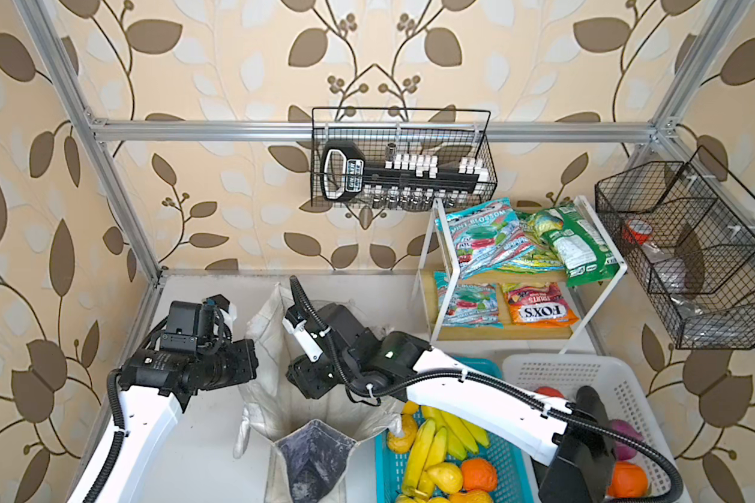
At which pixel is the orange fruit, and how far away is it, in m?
(476, 473), 0.819 m
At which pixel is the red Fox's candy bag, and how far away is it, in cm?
(534, 306), 91.3 cm
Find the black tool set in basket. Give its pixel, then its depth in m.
(399, 180), 0.853 m
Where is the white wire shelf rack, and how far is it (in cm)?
(502, 273), 76.6 cm
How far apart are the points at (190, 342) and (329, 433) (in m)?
0.24
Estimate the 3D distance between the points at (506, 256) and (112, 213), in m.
0.91
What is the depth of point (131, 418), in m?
0.48
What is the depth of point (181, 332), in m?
0.58
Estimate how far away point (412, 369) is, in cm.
54.8
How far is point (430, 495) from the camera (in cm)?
83.2
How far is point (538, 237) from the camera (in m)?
0.79
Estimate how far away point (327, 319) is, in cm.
58.7
